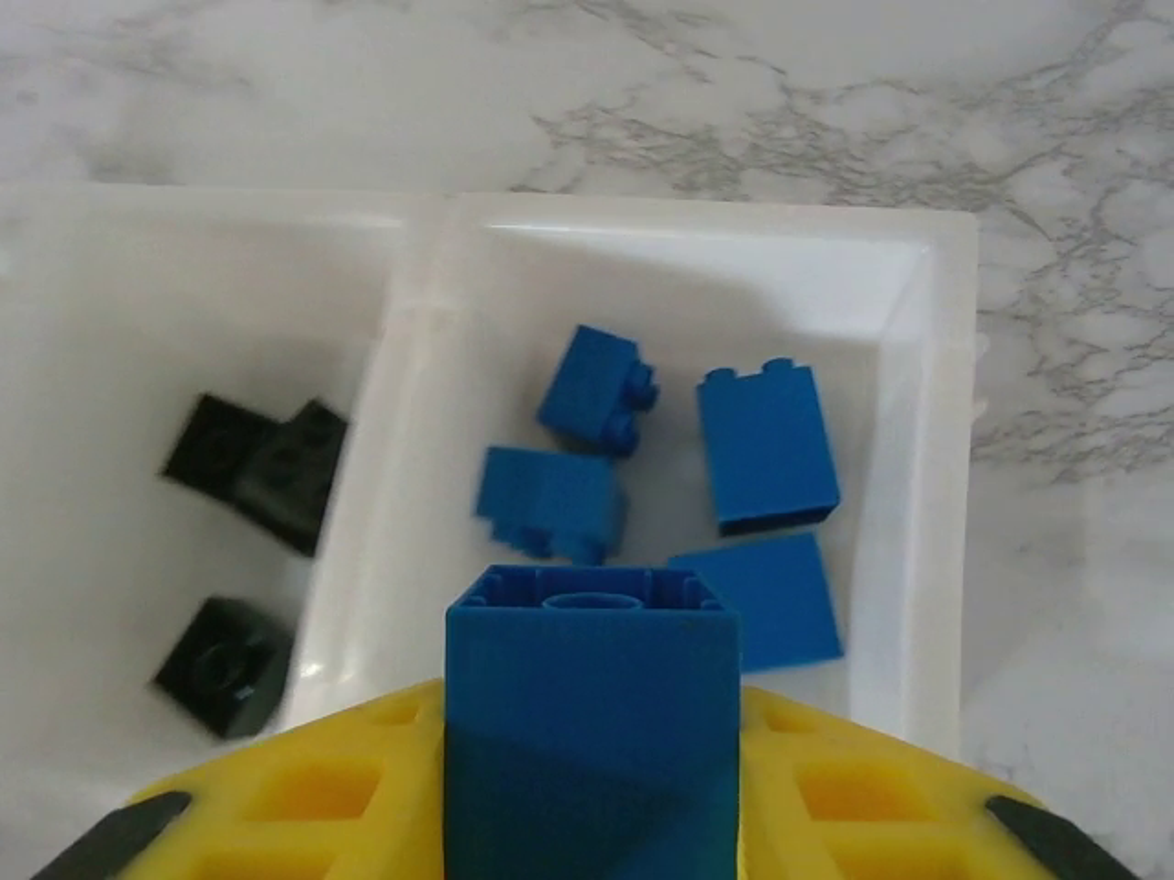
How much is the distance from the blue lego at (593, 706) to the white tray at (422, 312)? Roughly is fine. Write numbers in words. One hundred twenty millimetres
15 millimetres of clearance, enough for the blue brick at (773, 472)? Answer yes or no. No
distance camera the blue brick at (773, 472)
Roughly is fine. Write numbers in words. One hundred eighty-nine millimetres
